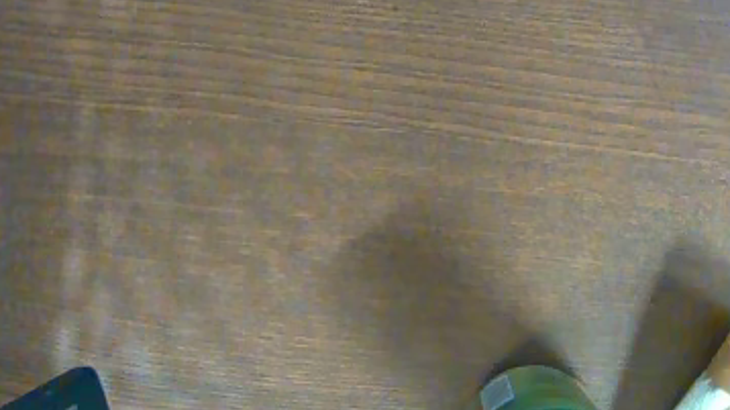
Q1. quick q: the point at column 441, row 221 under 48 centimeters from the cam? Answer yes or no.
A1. Yes

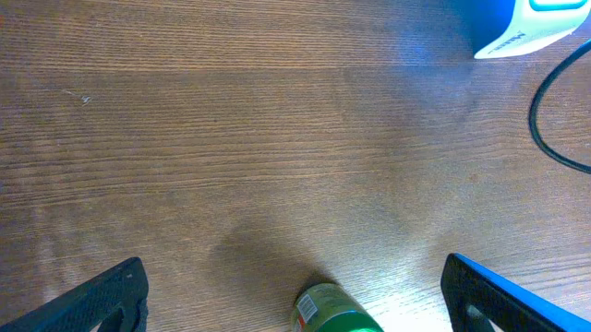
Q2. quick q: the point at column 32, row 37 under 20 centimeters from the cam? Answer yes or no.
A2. No

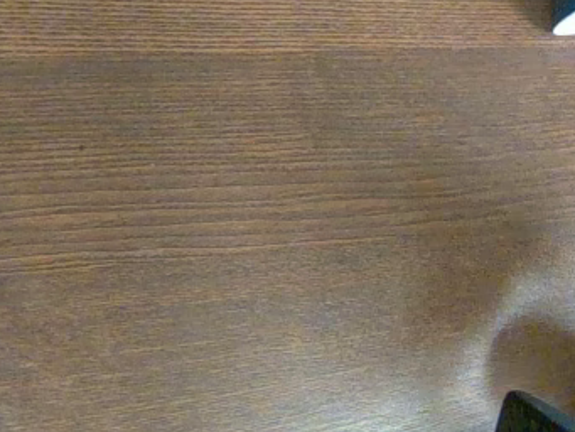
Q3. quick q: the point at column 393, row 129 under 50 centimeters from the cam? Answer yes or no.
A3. Yes

